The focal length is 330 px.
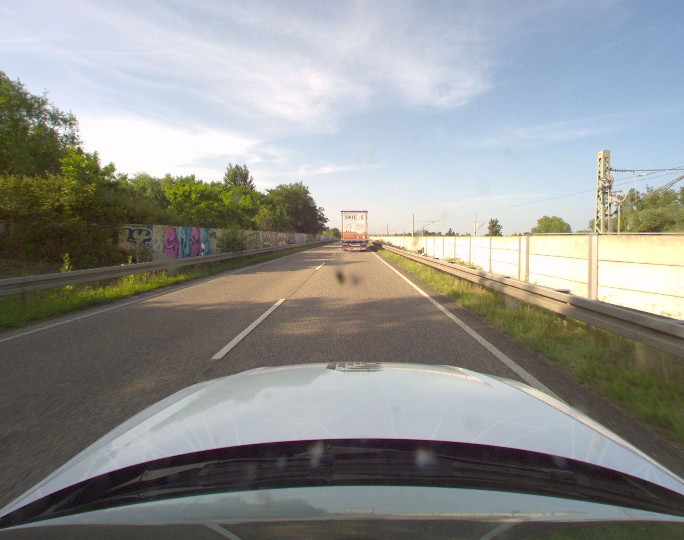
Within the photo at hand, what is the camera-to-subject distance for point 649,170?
49.1 feet

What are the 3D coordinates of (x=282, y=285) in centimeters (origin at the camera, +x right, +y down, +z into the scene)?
(-189, 46, 1085)

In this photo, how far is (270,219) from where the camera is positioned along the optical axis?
3647 centimetres

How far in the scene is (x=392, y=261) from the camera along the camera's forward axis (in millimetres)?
19573

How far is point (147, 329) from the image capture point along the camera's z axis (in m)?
5.77

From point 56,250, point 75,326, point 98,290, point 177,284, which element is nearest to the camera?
point 75,326

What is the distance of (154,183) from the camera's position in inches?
1240

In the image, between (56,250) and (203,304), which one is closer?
(203,304)

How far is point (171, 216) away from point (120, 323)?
12013 millimetres

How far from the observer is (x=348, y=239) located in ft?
104

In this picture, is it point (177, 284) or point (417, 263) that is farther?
point (417, 263)

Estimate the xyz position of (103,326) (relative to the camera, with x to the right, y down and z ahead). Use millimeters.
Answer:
(-4190, 967, 6116)

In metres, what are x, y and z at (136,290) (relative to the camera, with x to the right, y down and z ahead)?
(-5.60, 0.51, 9.35)

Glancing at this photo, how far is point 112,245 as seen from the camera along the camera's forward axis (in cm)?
1353

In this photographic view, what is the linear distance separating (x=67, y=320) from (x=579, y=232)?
1783 cm

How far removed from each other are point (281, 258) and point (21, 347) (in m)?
19.6

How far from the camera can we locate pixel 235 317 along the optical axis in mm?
6652

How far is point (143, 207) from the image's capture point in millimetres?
14479

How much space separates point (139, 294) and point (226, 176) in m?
59.4

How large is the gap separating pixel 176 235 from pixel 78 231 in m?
4.46

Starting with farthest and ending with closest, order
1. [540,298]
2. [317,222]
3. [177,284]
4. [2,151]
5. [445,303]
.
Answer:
[317,222]
[2,151]
[177,284]
[445,303]
[540,298]

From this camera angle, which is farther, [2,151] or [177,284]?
[2,151]

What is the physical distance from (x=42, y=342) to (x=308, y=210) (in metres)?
58.0
